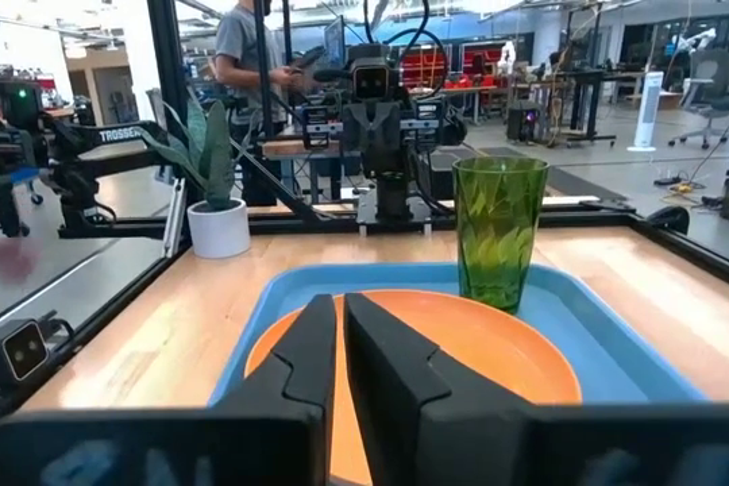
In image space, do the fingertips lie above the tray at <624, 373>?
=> Yes.
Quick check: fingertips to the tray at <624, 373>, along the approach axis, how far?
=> 0.205m from the fingertips.
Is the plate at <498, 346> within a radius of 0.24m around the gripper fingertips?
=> no
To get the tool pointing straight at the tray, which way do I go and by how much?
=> Needs 0.260m right and 0.175m down to point at the tray.
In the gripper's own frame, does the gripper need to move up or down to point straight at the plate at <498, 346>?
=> In the end effector's frame, pointing straight at the plate at <498, 346> requires the gripper to move down.
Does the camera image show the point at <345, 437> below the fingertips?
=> Yes.
